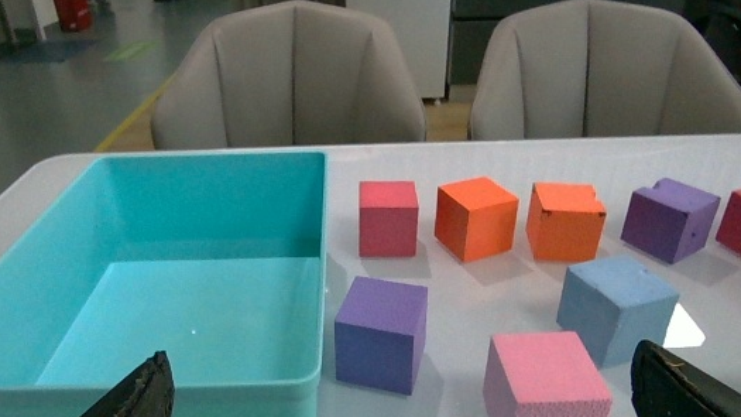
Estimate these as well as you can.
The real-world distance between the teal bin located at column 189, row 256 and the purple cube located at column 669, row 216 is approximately 19.2 inches.
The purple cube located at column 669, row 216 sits 21.6 inches from the camera.
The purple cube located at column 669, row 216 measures 3.3 inches across.
